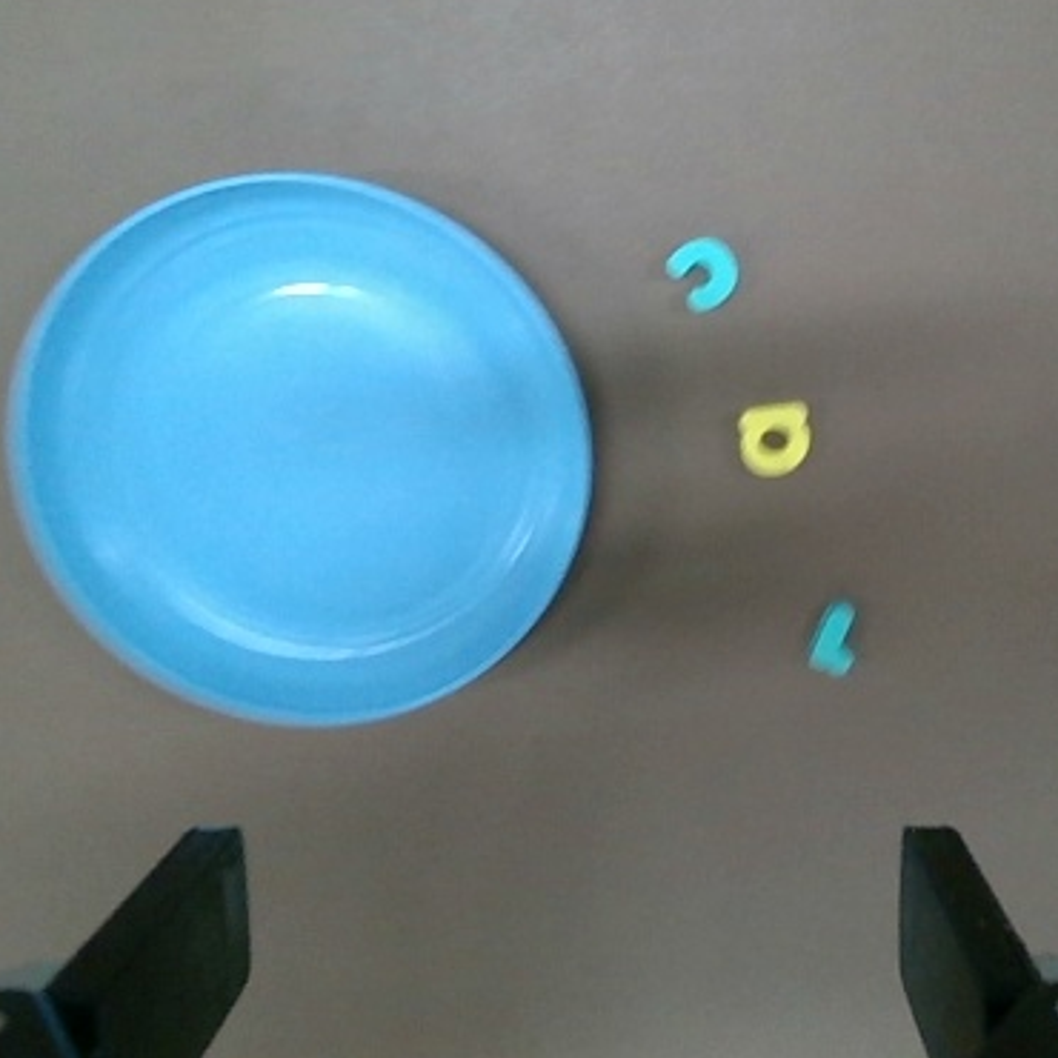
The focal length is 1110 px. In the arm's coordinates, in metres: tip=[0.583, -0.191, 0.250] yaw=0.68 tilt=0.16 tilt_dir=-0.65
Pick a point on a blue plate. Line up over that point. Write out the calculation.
Blue plate: pixel (304, 441)
Where the gripper would land: (589, 452)
Gap right in the image ≈ -0.103 m
Gap up in the image ≈ 0.002 m
Image right, in the arm's axes = (cos(yaw), sin(yaw)) = (cos(0.68), sin(0.68)) = (0.778, 0.629)
Image up, in the arm's axes = (-sin(yaw), cos(yaw)) = (-0.629, 0.778)
Move = gap right × image right + gap up × image up = -0.103 × (0.778, 0.629) + 0.002 × (-0.629, 0.778) = (-0.081, -0.063) m
Target = tip + move = (0.583, -0.191) + (-0.081, -0.063) = (0.502, -0.254) m
Length of the move = √((-0.081)² + (-0.063)²) = 0.103 m
Already lined up (within 0.02 m)? 0.103 ≥ 0.02, so no
